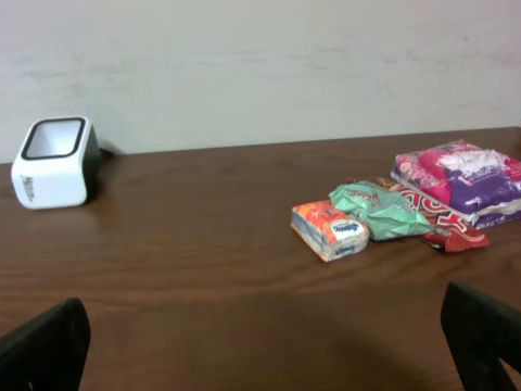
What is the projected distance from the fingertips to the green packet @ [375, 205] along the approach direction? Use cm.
approx. 26.6 cm

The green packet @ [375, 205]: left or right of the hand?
right

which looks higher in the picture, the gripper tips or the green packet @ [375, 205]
the green packet @ [375, 205]

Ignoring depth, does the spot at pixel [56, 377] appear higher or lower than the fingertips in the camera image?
lower

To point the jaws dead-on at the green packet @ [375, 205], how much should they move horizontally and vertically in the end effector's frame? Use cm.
right by 12.6 cm; down by 9.6 cm

